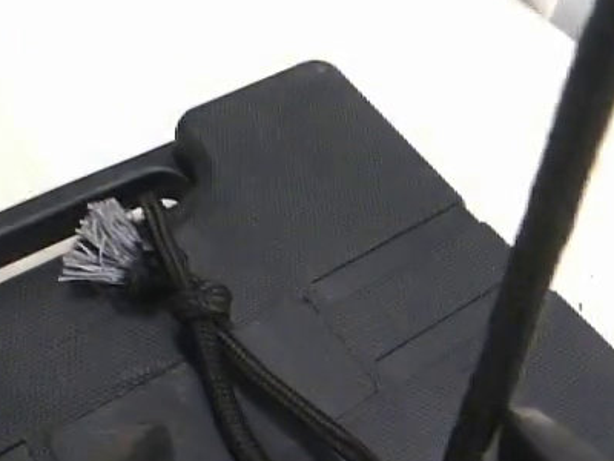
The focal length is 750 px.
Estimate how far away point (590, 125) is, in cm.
8.2
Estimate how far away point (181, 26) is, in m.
0.447
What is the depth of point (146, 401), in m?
0.242
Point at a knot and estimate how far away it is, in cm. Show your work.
Location: (207, 300)
Edge pixels: (169, 302), (230, 298)
Size in pixels = √((230 − 169)² + (302 − 298)²) = 61 px
True size ≈ 2.1 cm
Distance = focal length × true size ÷ size in pixels = 750 × 2.1 ÷ 61 = 25.8 cm
